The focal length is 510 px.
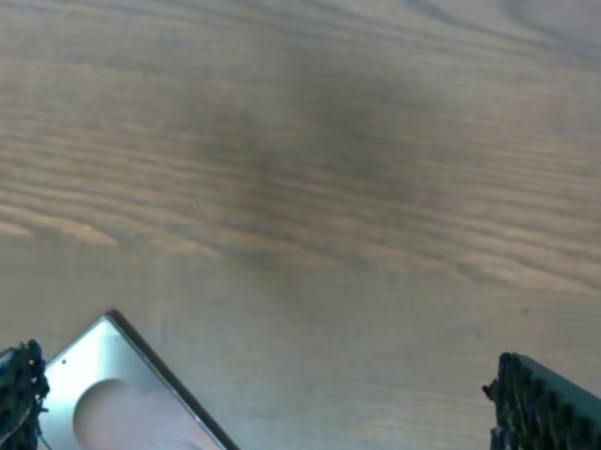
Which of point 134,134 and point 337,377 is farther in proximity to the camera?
point 134,134

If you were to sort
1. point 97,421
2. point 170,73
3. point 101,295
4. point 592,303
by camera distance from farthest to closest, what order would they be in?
point 170,73, point 592,303, point 101,295, point 97,421

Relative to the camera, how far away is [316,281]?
0.35 m

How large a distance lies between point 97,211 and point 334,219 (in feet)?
0.56

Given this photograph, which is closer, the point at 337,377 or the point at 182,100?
the point at 337,377

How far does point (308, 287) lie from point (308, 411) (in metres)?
0.08

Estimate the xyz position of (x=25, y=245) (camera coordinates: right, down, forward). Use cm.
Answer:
(-19.2, 1.5, 34.3)

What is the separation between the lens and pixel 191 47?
0.40 meters

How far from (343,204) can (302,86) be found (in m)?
0.10

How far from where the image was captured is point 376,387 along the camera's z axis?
336 mm

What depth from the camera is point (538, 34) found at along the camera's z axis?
0.43 meters

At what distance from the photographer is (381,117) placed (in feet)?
1.30

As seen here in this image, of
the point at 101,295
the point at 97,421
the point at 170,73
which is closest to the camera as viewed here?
the point at 97,421

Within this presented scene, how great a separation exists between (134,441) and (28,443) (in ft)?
0.81

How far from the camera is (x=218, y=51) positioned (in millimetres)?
402

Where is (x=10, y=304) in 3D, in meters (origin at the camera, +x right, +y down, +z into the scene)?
(-0.195, 0.054, 0.331)

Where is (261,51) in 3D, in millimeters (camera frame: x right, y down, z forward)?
(-32, -141, 405)

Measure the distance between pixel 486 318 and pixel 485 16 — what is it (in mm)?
259

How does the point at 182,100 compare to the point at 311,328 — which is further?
the point at 182,100

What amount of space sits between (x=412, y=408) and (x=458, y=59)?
0.28 metres

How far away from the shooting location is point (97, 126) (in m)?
0.37

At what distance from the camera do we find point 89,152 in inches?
14.46

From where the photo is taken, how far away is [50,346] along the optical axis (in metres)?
0.33
